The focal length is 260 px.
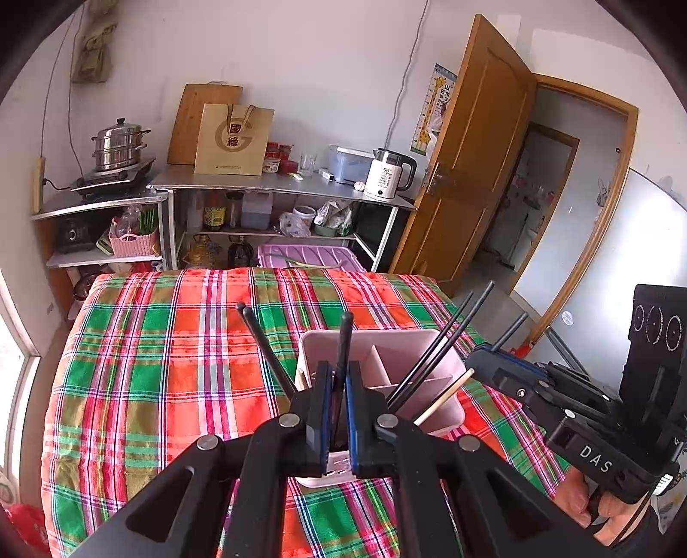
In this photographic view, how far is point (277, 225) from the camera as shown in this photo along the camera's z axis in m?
1.382

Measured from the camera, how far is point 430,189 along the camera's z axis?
1.203 m

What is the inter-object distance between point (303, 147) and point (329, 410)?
4.853 feet

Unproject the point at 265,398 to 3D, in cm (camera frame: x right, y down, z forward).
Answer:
(-9.0, 11.7, 29.2)

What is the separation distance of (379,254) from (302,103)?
93.3 centimetres

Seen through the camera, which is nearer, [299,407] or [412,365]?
[299,407]

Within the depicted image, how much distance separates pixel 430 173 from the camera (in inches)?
45.44

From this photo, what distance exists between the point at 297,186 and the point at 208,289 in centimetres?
77.3

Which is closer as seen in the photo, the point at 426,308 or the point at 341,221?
the point at 426,308

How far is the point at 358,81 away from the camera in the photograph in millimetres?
1088

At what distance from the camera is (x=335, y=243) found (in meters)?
1.547

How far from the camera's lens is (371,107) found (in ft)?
3.992

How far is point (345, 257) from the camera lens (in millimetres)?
1447

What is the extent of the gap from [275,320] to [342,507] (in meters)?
0.285

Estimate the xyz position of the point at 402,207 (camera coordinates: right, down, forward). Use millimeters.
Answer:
(299, -442, 1183)

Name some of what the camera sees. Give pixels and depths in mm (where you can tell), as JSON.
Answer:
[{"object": "open wooden door", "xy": [477, 150], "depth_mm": 1158}, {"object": "red-green plaid cloth", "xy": [171, 365], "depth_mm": 287}, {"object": "kettle", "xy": [388, 174], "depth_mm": 1066}, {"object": "purple bin", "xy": [309, 257], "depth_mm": 1356}, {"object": "pale pink divided utensil holder", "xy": [423, 347]}, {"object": "steamer pot", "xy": [117, 146]}]

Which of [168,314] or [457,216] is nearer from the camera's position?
[168,314]

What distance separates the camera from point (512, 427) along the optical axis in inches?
13.09
